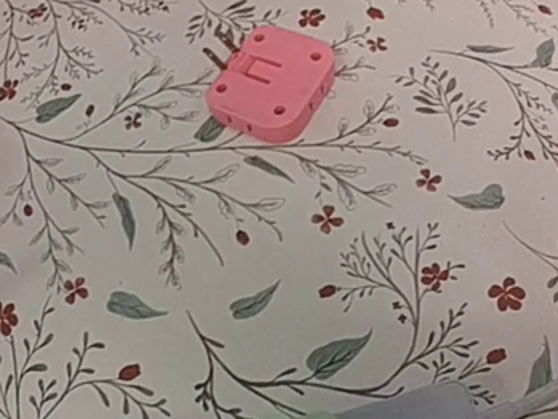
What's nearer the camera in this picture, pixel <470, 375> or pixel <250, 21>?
Pixel <470, 375>.

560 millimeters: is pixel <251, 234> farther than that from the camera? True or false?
False.

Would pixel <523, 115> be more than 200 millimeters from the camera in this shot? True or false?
True.

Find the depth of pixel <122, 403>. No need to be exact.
237 millimeters.

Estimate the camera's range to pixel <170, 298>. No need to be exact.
257 millimeters.

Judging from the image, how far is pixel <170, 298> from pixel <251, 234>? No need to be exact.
50 millimeters.

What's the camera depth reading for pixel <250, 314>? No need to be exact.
248 millimeters.

